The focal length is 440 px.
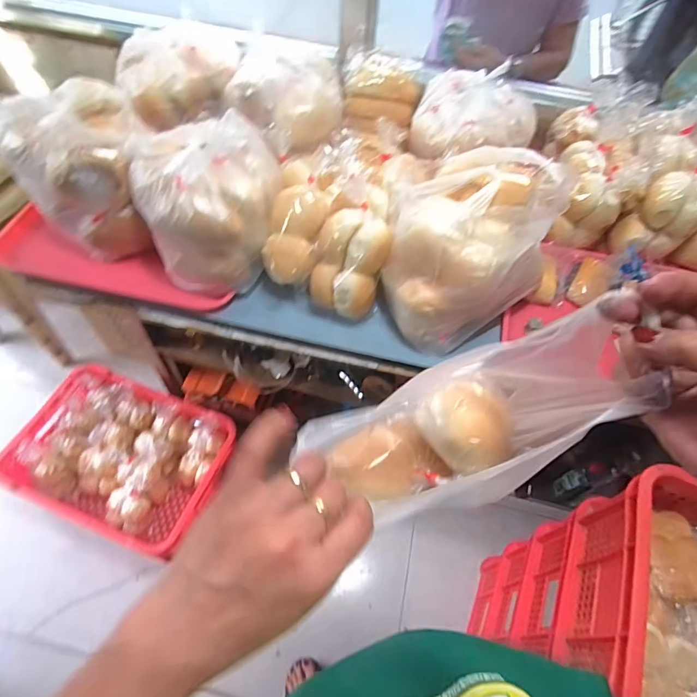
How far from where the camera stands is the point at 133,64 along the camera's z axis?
0.79m

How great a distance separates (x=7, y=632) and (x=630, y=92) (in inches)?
75.75

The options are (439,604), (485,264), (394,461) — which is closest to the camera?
(394,461)

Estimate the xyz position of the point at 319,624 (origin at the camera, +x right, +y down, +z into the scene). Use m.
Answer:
(-0.075, 0.708, 1.117)

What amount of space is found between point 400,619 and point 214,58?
1358 mm

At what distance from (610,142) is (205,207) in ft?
2.30

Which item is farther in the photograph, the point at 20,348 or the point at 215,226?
the point at 20,348

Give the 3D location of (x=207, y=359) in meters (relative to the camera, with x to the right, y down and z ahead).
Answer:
(-0.345, 0.026, 1.066)

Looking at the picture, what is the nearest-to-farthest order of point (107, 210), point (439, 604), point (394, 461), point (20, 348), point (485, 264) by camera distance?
point (394, 461)
point (485, 264)
point (107, 210)
point (439, 604)
point (20, 348)

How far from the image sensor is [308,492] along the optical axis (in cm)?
24.7

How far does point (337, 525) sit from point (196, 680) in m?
0.10

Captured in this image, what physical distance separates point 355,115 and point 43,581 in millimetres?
1522

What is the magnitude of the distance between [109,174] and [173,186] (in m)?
0.13

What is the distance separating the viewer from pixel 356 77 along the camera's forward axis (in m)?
0.85

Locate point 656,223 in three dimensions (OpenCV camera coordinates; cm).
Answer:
(52.1, -21.1, 73.7)

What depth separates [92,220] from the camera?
0.68 metres

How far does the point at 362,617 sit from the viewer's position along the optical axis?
1131mm

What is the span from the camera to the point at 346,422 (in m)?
0.29

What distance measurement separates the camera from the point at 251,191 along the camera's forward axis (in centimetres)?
62.1

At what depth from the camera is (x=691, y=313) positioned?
0.25m

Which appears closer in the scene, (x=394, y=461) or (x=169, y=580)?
(x=169, y=580)

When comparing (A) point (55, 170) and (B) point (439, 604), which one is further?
(B) point (439, 604)

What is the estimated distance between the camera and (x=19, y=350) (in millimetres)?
1548
